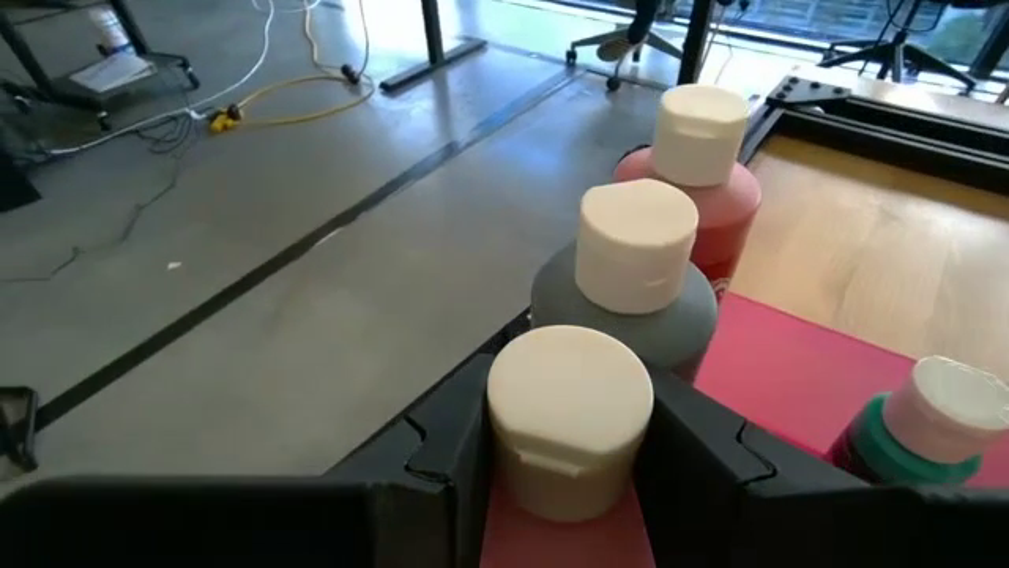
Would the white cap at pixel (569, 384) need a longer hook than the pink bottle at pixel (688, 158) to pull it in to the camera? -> no
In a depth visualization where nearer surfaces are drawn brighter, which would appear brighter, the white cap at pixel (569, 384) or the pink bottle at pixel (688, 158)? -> the white cap
